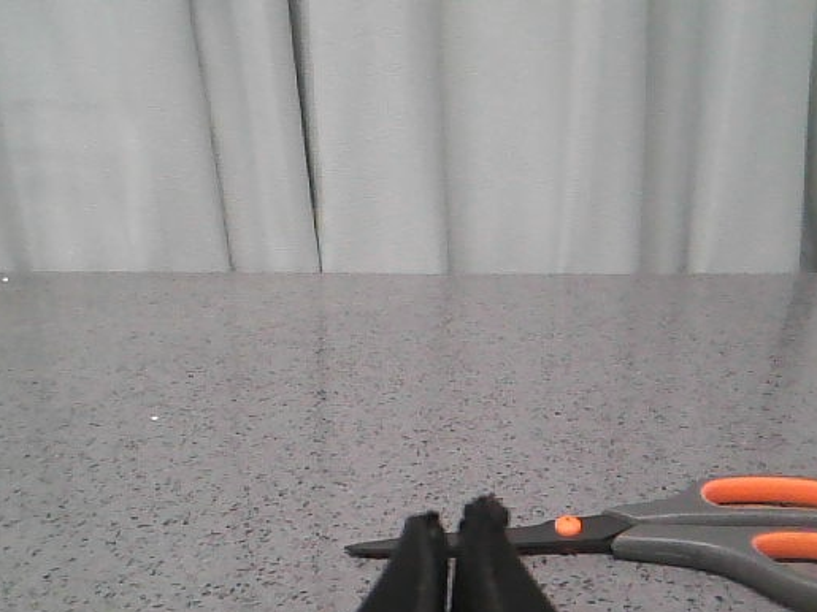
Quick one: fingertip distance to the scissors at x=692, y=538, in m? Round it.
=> 0.19 m away.
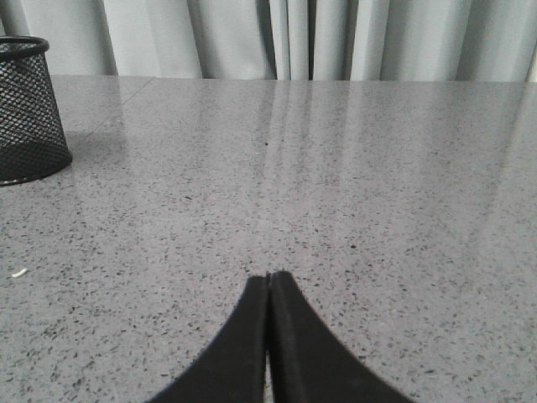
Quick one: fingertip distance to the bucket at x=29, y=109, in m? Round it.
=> 0.28 m away.
